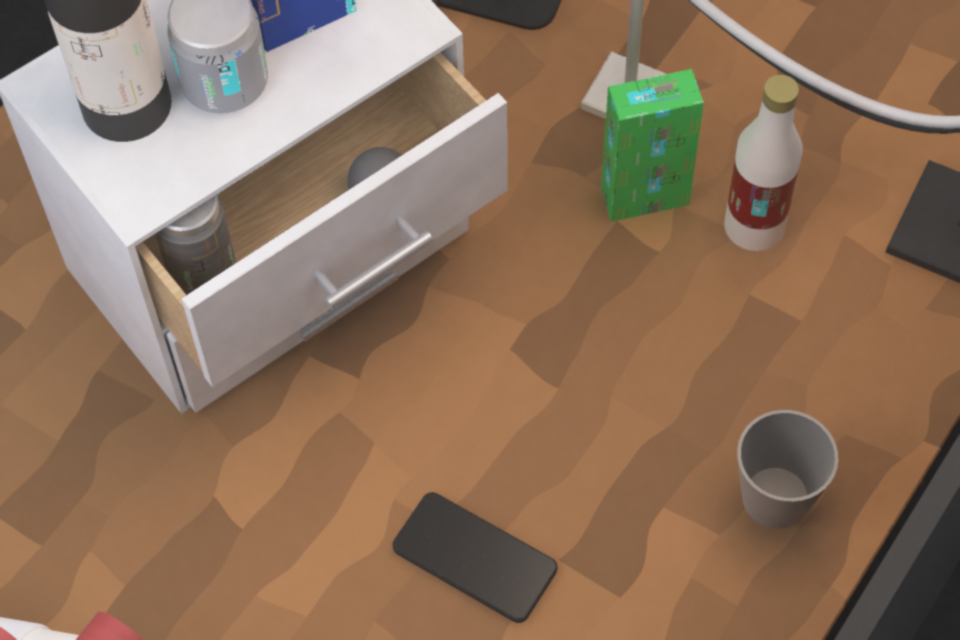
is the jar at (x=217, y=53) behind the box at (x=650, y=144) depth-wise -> no
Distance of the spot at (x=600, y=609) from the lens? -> roughly 1.82 metres
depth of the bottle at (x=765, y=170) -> roughly 1.87 metres
